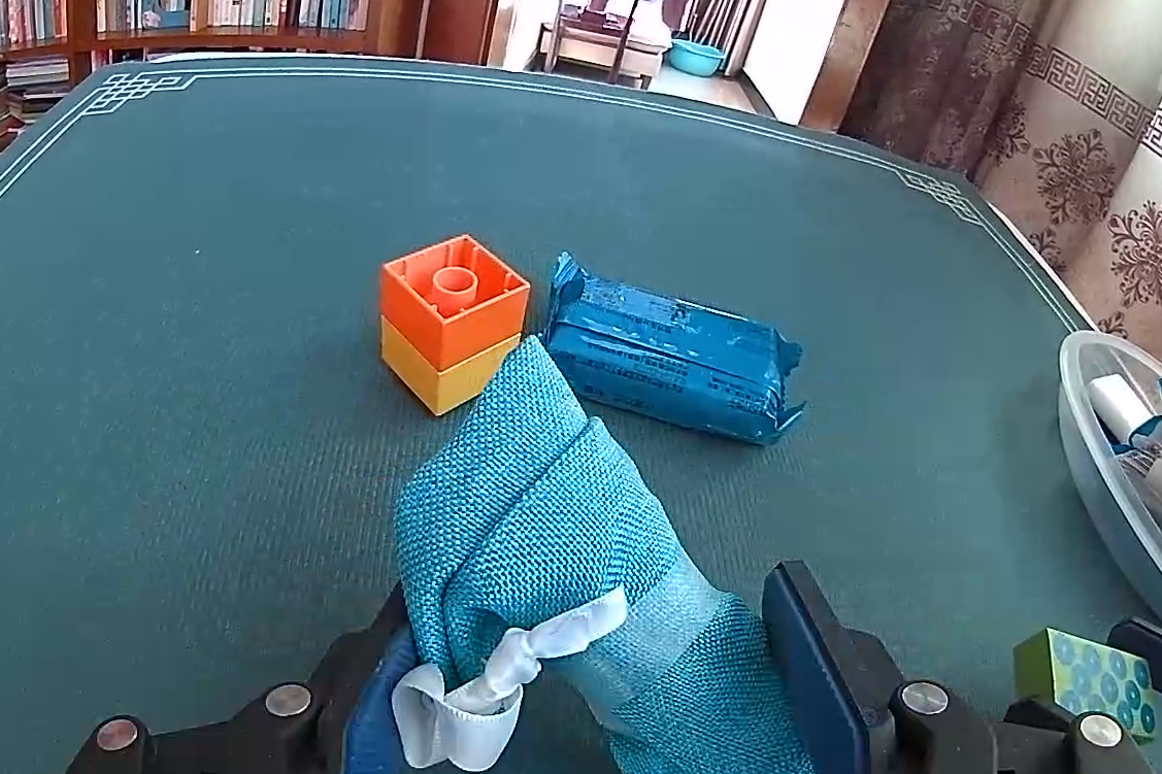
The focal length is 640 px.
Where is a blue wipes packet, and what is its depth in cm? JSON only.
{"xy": [667, 359], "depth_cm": 20.4}
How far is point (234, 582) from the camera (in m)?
0.138
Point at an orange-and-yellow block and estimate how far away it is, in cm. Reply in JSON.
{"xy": [450, 303], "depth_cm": 17.5}
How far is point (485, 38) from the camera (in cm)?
114.2
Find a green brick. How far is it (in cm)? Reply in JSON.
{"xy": [1068, 671], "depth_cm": 12.7}
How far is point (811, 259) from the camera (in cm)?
32.3
